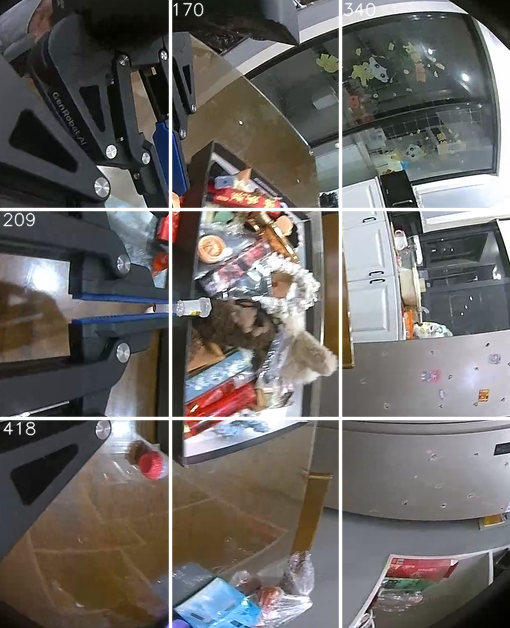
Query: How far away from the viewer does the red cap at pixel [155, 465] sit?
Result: 0.161 m
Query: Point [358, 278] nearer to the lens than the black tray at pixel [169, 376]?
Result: No
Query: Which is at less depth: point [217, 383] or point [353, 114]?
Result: Point [217, 383]
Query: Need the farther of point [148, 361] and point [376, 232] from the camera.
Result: Point [376, 232]
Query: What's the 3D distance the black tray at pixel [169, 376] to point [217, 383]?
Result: 0.041 m
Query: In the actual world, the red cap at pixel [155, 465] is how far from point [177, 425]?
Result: 0.044 m
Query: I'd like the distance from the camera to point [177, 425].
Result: 0.169 m
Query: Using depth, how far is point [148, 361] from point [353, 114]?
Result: 2.172 m
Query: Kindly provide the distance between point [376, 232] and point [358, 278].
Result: 0.383 m
